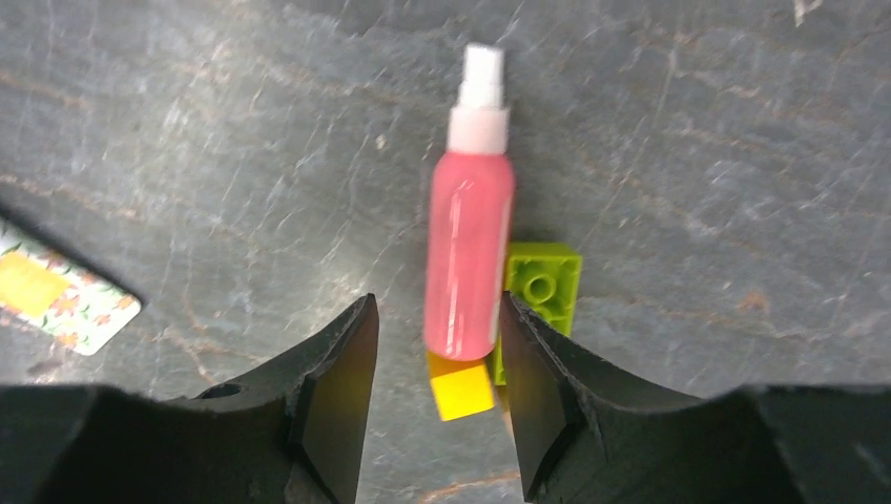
how much left or right till im lined up with the lime-green studded toy brick seen at x=542, y=268
Answer in inches. Format: JSON Count left as positive.
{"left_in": -1.8}
How far does the TCP still need to travel forward to reach the level of the lime-green studded toy brick seen at x=542, y=268? Answer in inches. Format: JSON
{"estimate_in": 1.5}
